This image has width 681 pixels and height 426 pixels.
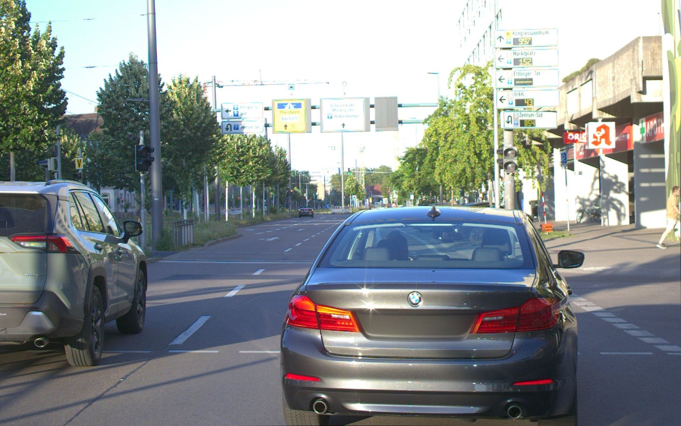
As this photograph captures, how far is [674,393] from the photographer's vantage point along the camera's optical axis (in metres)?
9.70

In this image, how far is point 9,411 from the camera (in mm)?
8847

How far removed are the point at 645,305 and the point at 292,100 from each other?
52.1m

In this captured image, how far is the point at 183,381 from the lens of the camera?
10.3 m

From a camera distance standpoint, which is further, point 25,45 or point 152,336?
point 25,45

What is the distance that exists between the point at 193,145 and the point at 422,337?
49.3 m

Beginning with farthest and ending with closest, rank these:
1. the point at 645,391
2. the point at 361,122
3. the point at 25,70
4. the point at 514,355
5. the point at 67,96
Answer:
the point at 361,122 → the point at 67,96 → the point at 25,70 → the point at 645,391 → the point at 514,355

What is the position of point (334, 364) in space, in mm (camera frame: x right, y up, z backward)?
(-22, -857, -6753)

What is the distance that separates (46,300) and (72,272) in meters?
0.31

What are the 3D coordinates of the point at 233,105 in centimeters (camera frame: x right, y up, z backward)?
(-587, 578, -6835)

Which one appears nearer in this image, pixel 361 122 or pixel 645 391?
pixel 645 391

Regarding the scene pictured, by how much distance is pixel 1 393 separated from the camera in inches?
374

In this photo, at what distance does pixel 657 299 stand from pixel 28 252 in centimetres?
1091

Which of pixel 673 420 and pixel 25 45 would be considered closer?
pixel 673 420

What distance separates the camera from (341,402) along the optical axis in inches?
267

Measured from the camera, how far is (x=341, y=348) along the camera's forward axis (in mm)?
6790

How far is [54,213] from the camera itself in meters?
10.1

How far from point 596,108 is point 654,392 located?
4243 cm

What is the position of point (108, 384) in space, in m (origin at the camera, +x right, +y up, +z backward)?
(-1.88, -1.44, -9.98)

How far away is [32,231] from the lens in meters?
11.5

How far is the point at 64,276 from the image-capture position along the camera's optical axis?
9.92m

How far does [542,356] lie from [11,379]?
533 cm

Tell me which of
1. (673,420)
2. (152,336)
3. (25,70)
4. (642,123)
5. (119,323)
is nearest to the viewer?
(673,420)
